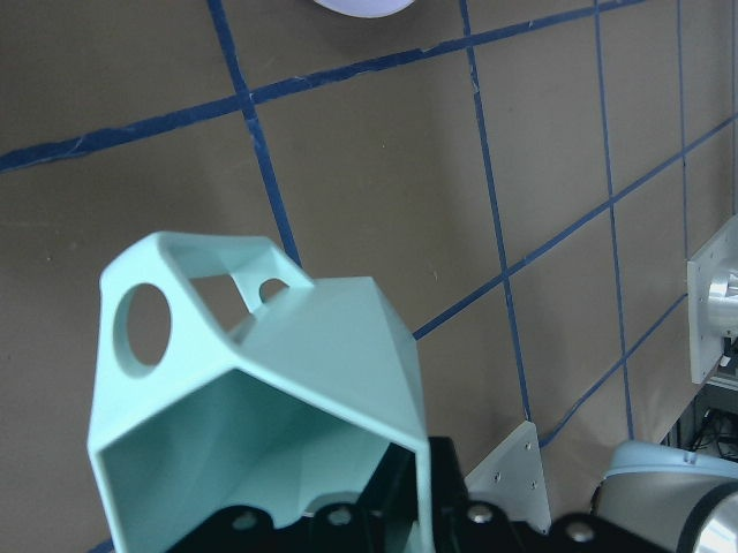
the depth at the spot at (488, 186) (centimetres)? Roughly is fine. Format: JSON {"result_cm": 54}
the depth at the spot at (660, 370) (centimetres)? Roughly is fine. Format: JSON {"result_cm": 91}
the depth at the spot at (352, 183) (centimetres)? Roughly is fine. Format: JSON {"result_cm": 43}
